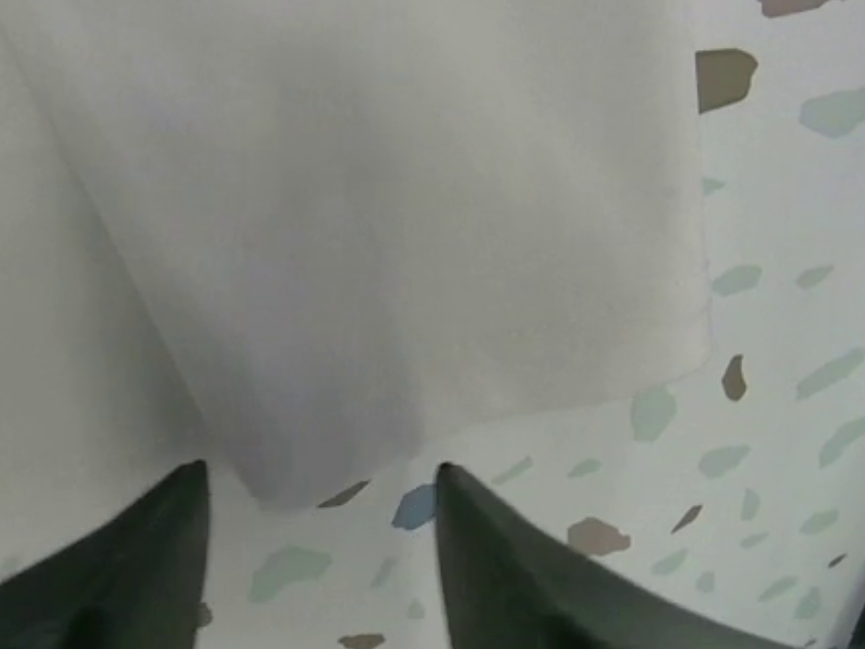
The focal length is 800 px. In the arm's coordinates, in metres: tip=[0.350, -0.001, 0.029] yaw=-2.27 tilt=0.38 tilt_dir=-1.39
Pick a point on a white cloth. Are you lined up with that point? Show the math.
White cloth: pixel (49, 174)
Going straight down, the gripper lands at: (296, 422)
Gap right in the picture ≈ -0.040 m
Gap up in the picture ≈ 0.055 m
Picture right, in the arm's axes = (cos(yaw), sin(yaw)) = (cos(-2.27), sin(-2.27)) = (-0.644, -0.765)
Picture up, in the arm's axes = (-sin(yaw), cos(yaw)) = (0.765, -0.644)
Move = gap right · picture right + gap up · picture up = -0.040 · (-0.644, -0.765) + 0.055 · (0.765, -0.644) = (0.068, -0.005) m
New position = tip + move = (0.350, -0.001) + (0.068, -0.005) = (0.418, -0.006) m
Distance to move = √(0.068² + (-0.005)²) = 0.068 m
Lined up (within 0.02 m)? 0.068 ≥ 0.02, so no
